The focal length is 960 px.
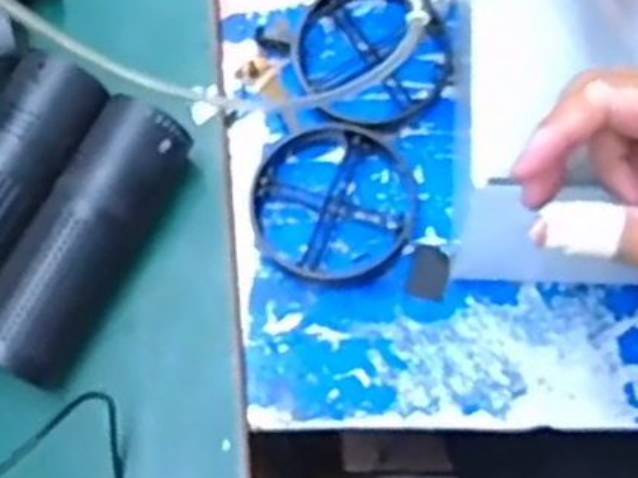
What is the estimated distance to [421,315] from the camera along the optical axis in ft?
1.863

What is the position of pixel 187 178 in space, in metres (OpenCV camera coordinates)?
(-0.080, -0.037, 0.592)

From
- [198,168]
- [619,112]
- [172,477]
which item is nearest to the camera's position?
[619,112]

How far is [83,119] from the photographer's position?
0.551 meters

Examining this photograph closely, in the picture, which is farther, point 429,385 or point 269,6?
point 269,6

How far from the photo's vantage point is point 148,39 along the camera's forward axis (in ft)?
2.040

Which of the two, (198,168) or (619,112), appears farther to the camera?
(198,168)

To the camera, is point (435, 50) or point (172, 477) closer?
point (172, 477)

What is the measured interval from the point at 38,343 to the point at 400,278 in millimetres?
207

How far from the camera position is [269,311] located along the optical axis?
570 millimetres

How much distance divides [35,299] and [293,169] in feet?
0.575

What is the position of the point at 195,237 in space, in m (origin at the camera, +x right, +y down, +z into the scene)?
(-0.075, -0.001, 0.589)

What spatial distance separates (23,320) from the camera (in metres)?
0.504

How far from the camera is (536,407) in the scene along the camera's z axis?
0.546 meters

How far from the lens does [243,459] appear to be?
1.748ft

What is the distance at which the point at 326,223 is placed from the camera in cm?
58.5

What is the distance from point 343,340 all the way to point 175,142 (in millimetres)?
150

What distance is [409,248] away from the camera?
1.909 ft

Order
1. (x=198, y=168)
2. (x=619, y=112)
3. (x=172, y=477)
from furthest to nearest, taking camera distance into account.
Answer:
1. (x=198, y=168)
2. (x=172, y=477)
3. (x=619, y=112)

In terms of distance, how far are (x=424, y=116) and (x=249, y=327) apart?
0.577ft

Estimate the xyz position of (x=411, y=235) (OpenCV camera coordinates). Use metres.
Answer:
(0.056, -0.002, 0.581)

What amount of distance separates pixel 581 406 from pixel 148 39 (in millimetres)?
351

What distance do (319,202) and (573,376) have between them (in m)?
0.183
